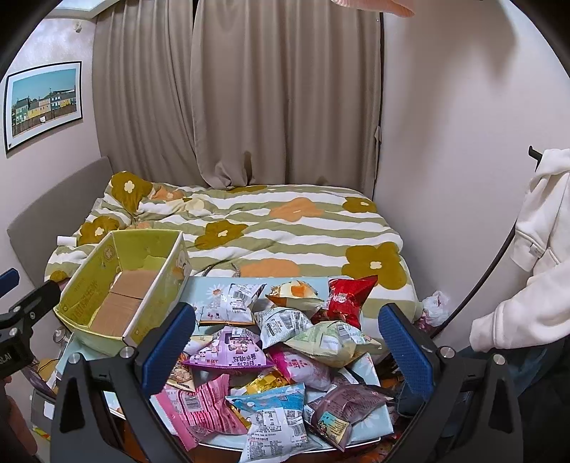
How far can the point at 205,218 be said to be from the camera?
43.86 inches

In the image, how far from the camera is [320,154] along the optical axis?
1395mm

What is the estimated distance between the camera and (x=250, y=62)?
3.199ft

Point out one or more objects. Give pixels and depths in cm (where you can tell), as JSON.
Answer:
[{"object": "empty green cardboard box", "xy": [120, 285], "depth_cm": 46.7}, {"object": "white hoodie", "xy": [534, 249]}]

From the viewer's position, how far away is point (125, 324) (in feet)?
1.23

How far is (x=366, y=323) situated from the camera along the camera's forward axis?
0.64m

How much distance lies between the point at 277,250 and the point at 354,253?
31.4 cm

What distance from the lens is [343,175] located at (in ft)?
4.86

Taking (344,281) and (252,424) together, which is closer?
(252,424)

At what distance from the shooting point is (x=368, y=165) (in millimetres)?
1394

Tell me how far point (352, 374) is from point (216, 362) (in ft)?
0.70

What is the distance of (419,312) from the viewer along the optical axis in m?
0.66

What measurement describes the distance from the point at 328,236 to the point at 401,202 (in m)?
0.54

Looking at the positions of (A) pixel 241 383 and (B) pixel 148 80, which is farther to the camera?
(B) pixel 148 80

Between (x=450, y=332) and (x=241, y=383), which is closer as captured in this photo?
(x=241, y=383)

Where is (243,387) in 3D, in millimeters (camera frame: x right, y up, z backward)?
(-65, -219, -275)

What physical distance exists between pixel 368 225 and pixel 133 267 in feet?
3.23

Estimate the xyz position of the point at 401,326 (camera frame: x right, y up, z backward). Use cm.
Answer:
(5.5, -4.0, -8.9)
